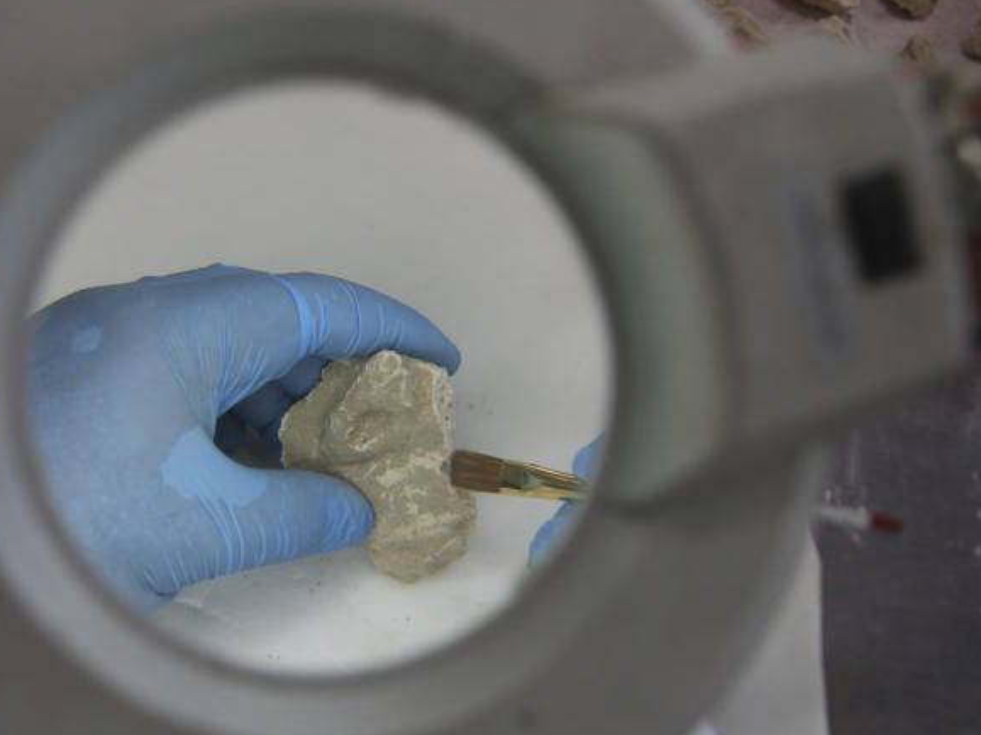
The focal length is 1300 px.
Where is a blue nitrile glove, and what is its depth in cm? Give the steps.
Pixel: (175, 405)
Endpoints: (56, 503), (399, 303)
Size in pixels = √((399 − 56)² + (503 − 303)²) = 397 px
True size ≈ 12.0 cm
Depth = focal length × true size / size in pixels = 1300 × 12.0 / 397 = 39.3 cm
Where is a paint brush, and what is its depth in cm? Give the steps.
Pixel: (512, 478)
Endpoints: (451, 466), (587, 490)
Size in pixels = √((587 − 451)² + (490 − 466)²) = 138 px
True size ≈ 4.4 cm
Depth = focal length × true size / size in pixels = 1300 × 4.4 / 138 = 41.4 cm
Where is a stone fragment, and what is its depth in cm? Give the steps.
Pixel: (388, 456)
Endpoints: (339, 361), (444, 566)
Size in pixels = √((444 − 339)² + (566 − 361)²) = 230 px
True size ≈ 7.5 cm
Depth = focal length × true size / size in pixels = 1300 × 7.5 / 230 = 42.4 cm
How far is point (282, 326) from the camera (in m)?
0.41
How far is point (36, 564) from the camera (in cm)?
21.6
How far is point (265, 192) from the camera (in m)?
0.46
